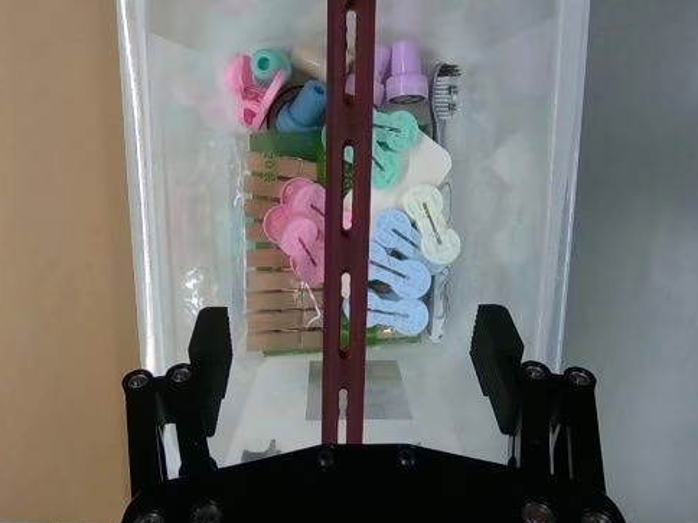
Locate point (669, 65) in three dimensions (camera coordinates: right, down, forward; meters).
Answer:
(0.508, -0.311, 0.926)

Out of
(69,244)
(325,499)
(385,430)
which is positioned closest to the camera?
(325,499)

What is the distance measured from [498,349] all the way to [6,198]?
1.394 ft

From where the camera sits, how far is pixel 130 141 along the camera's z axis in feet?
0.788

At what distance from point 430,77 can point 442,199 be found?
85 millimetres

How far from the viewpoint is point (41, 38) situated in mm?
411

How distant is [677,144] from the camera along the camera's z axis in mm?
950

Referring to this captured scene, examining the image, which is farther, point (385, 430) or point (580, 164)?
point (580, 164)

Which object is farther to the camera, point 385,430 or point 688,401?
point 688,401

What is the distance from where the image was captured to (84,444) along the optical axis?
48.2 centimetres

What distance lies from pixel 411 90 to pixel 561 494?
295 mm

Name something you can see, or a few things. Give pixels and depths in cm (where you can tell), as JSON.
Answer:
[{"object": "bar", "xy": [345, 195]}, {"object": "basket", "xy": [139, 208], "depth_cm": 24.6}]

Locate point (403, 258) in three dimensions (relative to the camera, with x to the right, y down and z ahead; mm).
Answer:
(35, -2, 375)

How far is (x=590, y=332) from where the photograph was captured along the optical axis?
1.009 m

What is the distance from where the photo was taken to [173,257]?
26.3 cm

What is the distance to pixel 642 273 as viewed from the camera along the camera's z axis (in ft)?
3.244

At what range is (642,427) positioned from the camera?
1040mm

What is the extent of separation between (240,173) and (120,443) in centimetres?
27.5
